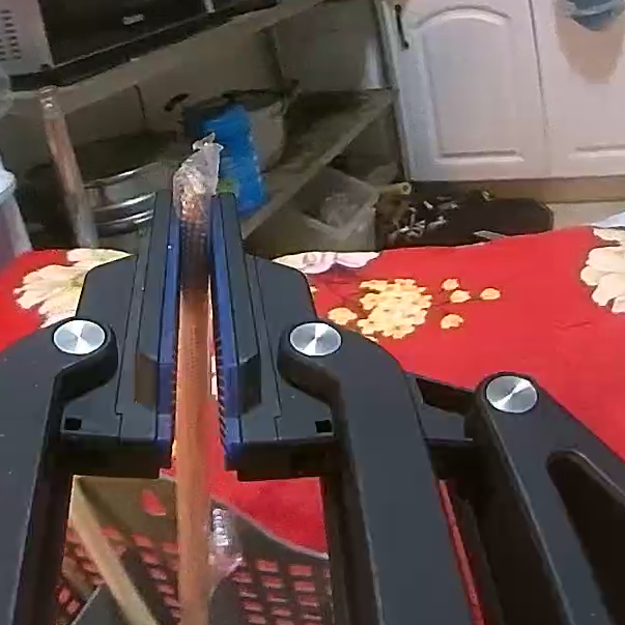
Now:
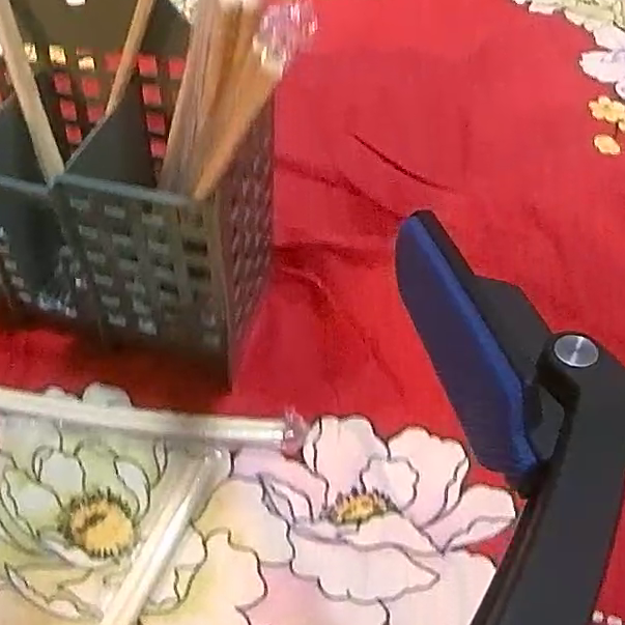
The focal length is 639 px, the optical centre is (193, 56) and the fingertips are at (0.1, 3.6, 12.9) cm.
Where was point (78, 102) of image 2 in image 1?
[171, 579]
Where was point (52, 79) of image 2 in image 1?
[140, 559]
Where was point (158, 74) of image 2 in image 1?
[246, 572]
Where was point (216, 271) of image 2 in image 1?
out of view
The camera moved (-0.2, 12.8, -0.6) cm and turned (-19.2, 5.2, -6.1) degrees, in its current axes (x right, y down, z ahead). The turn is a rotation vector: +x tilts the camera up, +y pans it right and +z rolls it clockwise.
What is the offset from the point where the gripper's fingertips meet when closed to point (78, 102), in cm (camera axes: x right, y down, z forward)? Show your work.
Same point in image 1: (171, 579)
Lens distortion: too large to triangulate
Depth by eye ≈ 29.3 cm
Right of the camera = (x - centre x) · depth / focal length = (78 - 193) · 29.3 / 639 = -5.3 cm
Down from the camera = (y - centre y) · depth / focal length = (102 - 56) · 29.3 / 639 = 2.1 cm
From the fingertips = (right, down, depth) - fingertips = (-5.3, 2.1, 29.3) - (0.1, 3.6, 12.9) = (-5.4, -1.5, 16.4) cm
Would the fingertips close on that exact spot? no
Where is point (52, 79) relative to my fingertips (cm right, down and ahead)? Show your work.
Same point in image 1: (140, 559)
Lens distortion: too large to triangulate
Depth by eye ≈ 29.2 cm
Right of the camera = (x - centre x) · depth / focal length = (52 - 193) · 29.2 / 639 = -6.4 cm
Down from the camera = (y - centre y) · depth / focal length = (79 - 56) · 29.2 / 639 = 1.1 cm
From the fingertips = (right, down, depth) - fingertips = (-6.4, 1.1, 29.2) - (0.1, 3.6, 12.9) = (-6.5, -2.5, 16.3) cm
Would the fingertips close on that exact spot? no
